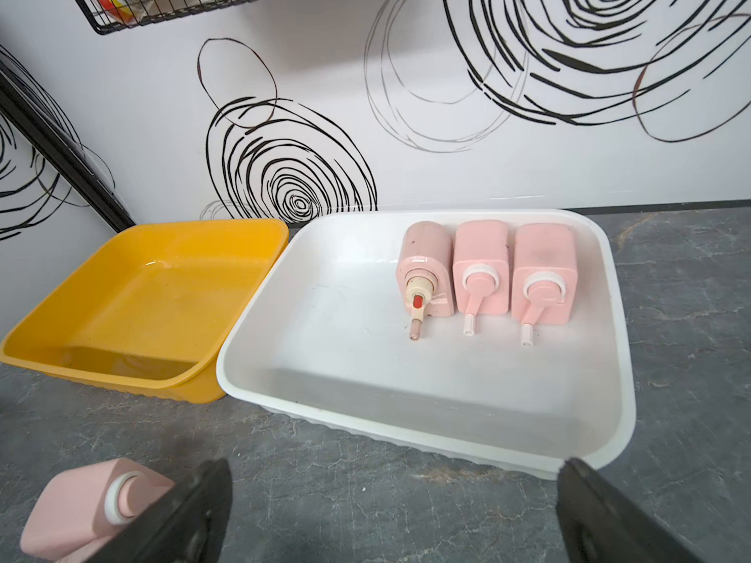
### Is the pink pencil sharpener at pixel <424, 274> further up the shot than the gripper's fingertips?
yes

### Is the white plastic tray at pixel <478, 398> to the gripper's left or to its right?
right

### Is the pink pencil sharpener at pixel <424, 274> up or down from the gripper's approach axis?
down

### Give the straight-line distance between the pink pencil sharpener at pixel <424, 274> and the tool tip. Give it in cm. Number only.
24.5

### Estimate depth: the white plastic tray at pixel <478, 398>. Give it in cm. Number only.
31.9

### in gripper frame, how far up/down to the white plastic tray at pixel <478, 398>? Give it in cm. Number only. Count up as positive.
-14.6

